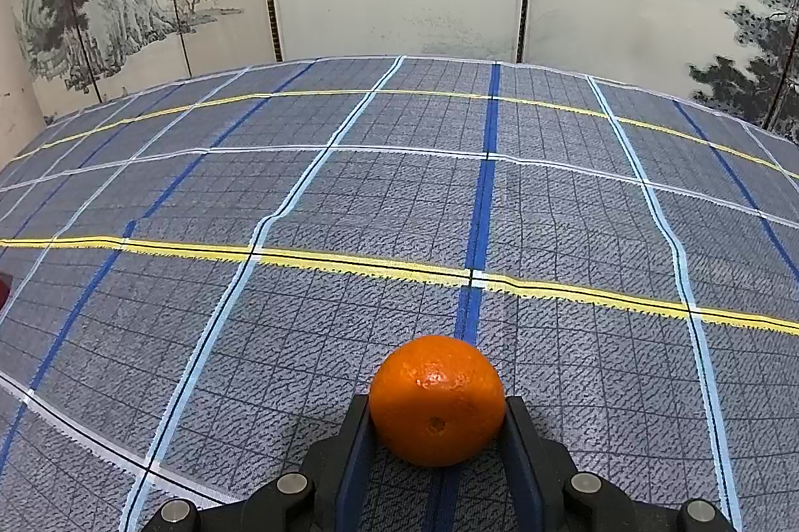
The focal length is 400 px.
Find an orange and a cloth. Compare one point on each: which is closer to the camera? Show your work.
Orange: at (436, 400), depth ≈ 9.8 cm
Cloth: at (568, 204), depth ≈ 20.0 cm
Compare the depths: 9.8 < 20.0
Answer: orange
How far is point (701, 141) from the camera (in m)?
0.28
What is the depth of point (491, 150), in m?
0.23
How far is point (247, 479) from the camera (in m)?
0.11
